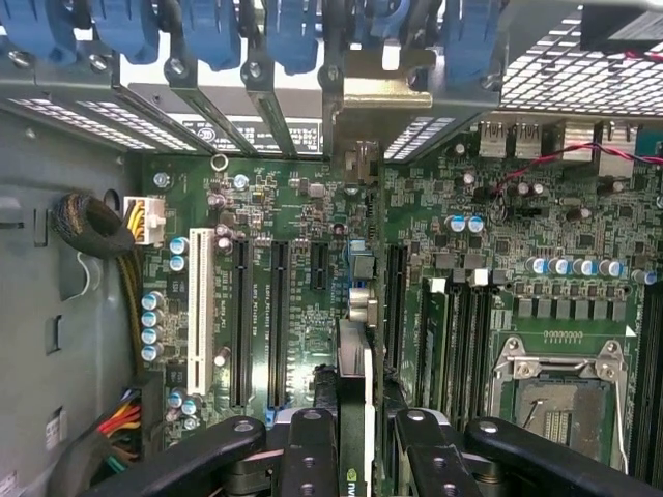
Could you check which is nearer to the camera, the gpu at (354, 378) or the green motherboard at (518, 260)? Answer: gpu
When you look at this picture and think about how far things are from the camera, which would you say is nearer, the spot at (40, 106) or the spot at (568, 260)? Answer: spot at (40, 106)
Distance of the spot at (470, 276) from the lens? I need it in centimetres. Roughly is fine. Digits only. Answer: 21
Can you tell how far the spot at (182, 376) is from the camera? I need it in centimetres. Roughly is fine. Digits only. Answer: 22
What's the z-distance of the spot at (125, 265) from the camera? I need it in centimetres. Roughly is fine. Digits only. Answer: 21
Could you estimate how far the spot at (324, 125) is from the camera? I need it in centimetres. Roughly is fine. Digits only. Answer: 15
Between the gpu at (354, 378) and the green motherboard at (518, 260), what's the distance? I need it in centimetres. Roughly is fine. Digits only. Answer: 14
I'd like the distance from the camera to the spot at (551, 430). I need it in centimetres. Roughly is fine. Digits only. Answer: 23
